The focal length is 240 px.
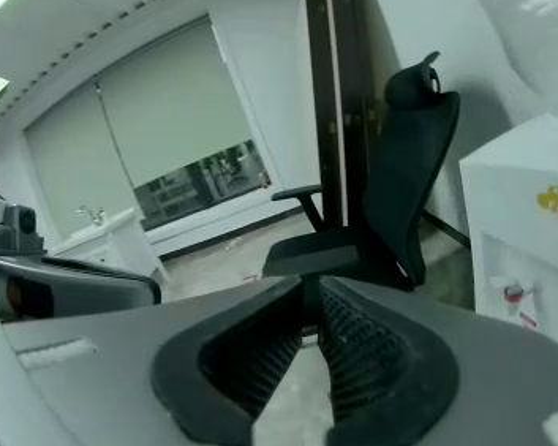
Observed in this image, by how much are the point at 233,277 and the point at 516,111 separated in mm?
1942

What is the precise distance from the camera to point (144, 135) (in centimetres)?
237.2

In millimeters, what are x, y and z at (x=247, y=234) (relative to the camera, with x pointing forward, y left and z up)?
(2519, 325, -125)

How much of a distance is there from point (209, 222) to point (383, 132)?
2.067m

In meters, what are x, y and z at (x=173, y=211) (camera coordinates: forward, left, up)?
(2.726, 1.219, 0.104)

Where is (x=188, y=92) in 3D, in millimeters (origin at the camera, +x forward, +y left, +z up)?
(2191, 977, 1291)

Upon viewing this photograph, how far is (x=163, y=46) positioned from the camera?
1997 millimetres

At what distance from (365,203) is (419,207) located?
386 millimetres

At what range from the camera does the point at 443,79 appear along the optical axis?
63.8 centimetres

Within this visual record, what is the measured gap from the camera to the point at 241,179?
100.80 inches

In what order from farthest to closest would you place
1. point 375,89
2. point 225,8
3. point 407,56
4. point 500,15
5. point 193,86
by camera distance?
point 193,86 > point 225,8 > point 375,89 > point 407,56 > point 500,15

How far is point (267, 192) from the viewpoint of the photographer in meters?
2.498

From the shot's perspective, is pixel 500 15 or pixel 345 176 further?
pixel 345 176

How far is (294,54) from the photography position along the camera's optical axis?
6.114 ft

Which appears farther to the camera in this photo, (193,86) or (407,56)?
(193,86)

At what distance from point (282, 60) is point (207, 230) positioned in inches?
73.42

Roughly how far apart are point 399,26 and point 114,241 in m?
2.390

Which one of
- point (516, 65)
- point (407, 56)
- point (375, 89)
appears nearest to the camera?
point (516, 65)

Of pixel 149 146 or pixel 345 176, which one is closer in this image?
pixel 345 176

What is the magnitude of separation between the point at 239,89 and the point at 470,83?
78.73 inches

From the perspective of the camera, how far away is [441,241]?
3.869 feet

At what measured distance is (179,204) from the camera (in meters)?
2.693

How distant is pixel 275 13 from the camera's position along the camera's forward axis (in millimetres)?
1715
